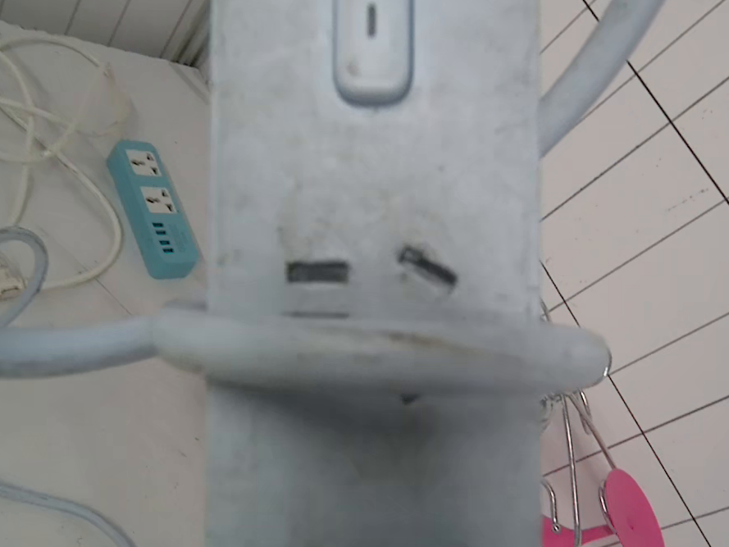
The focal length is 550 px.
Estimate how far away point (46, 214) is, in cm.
55.2
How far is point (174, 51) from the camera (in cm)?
84.8
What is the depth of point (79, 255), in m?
0.554
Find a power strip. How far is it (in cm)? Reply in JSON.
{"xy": [139, 174], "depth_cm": 61.8}
